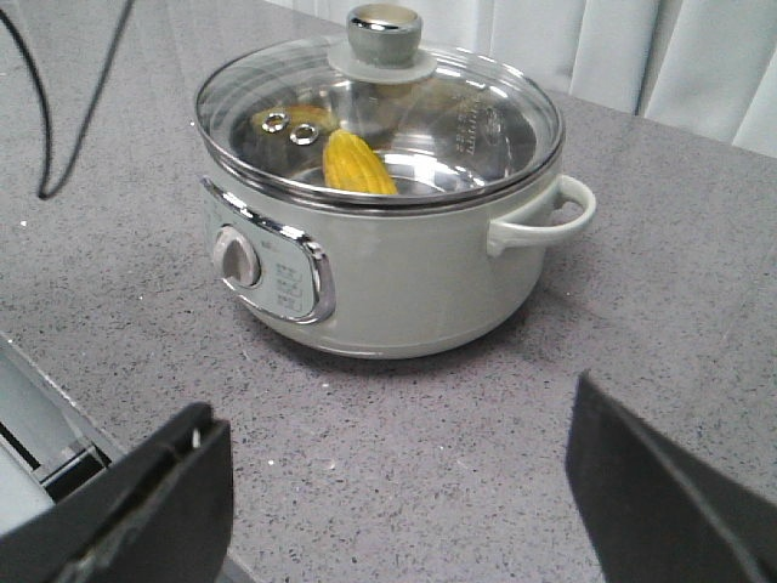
Compared with the fingertips, the pot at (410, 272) sits off to the side by 0.4 inches right.
Straight-line range from the fingertips to the corn at (355, 169): 13.1 inches.
Looking down the gripper's axis, the fingertips are behind the pot by 8.7 inches.
